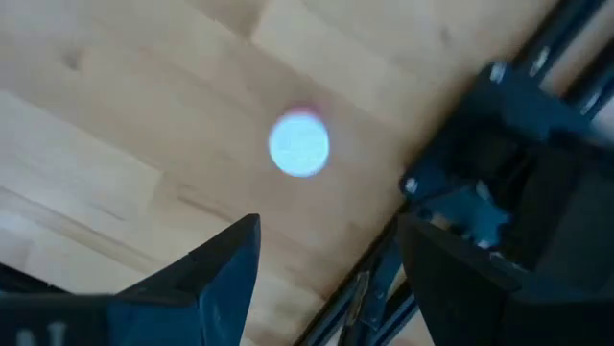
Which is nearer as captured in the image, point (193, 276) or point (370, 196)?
point (193, 276)

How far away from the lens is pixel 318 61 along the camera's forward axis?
23.4cm

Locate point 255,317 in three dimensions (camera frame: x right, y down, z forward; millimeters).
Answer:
(-50, 150, 316)

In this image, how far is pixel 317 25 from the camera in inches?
8.86

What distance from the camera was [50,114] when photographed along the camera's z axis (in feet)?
0.845

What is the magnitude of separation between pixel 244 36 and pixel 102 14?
110 millimetres

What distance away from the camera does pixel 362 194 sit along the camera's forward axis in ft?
0.875

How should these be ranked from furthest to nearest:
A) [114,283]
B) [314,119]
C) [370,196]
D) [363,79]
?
[114,283]
[370,196]
[363,79]
[314,119]

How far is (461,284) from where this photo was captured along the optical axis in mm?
71

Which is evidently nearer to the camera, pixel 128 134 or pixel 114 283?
pixel 128 134

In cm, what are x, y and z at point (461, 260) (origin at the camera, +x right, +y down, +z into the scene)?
(3.6, 2.0, 7.1)

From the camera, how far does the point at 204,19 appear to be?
9.00 inches

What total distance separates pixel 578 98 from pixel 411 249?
0.789 ft

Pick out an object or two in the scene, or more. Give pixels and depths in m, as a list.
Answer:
- black table-edge rail (537, 67): 0.224 m

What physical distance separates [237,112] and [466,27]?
182 mm

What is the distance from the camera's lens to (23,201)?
0.917 feet

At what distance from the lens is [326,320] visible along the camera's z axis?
30.8 centimetres

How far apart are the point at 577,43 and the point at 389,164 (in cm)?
16.2
